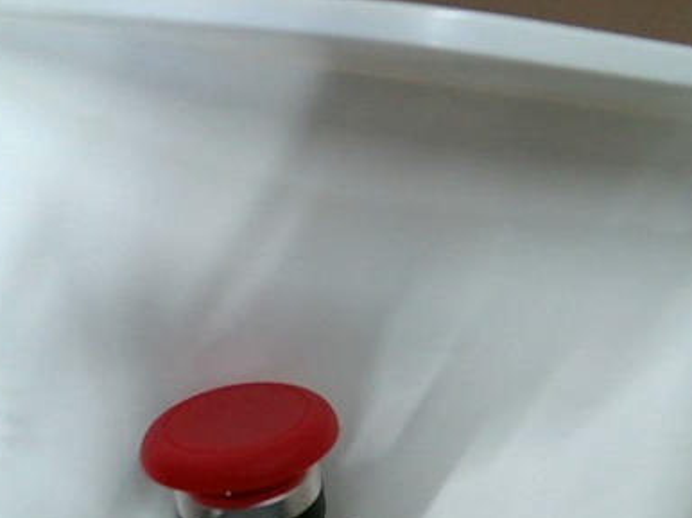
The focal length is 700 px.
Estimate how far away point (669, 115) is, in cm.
14.4
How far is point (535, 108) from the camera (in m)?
0.138
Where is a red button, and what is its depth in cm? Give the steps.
Position in the image: (239, 441)
Edge pixels: (149, 475), (335, 413)
Size in pixels = sqrt((335 - 149)^2 + (475 - 413)^2) = 196 px
Real size: about 3.7 cm
Distance = focal length * real size / size in pixels = 700 * 3.7 / 196 = 13.2 cm
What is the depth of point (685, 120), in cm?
14.6
